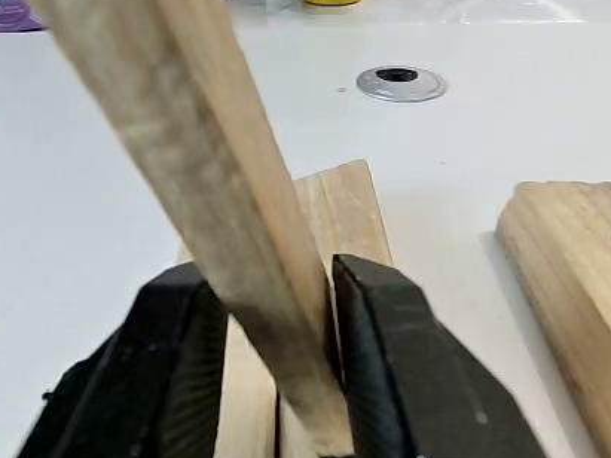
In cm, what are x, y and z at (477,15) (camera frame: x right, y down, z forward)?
(16.9, -21.0, 45.9)

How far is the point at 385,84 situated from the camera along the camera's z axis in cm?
31.3

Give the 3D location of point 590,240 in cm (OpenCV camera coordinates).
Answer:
(9.1, 0.4, 15.1)

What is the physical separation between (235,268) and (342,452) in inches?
2.43

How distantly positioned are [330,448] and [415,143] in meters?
0.19

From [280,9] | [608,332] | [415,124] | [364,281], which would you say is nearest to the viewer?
[364,281]

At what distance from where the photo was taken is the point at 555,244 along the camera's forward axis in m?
0.15

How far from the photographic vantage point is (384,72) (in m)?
0.33

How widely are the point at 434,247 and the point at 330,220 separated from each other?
1.88 inches

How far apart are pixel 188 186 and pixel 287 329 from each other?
0.03m

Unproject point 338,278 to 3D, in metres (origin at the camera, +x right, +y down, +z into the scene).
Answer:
(0.006, 0.010, 0.089)

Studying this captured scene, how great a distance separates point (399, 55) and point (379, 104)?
9.8cm

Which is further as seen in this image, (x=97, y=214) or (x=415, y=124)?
(x=415, y=124)

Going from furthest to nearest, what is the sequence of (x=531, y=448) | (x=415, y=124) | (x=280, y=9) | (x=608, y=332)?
1. (x=280, y=9)
2. (x=415, y=124)
3. (x=608, y=332)
4. (x=531, y=448)

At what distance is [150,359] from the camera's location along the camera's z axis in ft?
0.20

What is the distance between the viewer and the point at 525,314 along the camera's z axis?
0.516ft

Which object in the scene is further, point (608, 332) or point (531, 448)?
point (608, 332)

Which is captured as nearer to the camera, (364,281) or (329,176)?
(364,281)

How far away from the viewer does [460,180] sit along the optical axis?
0.22 m

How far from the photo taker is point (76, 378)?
0.06 m

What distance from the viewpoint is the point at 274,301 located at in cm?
6.6

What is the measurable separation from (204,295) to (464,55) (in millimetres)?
356

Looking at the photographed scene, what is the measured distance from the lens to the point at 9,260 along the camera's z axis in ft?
0.57
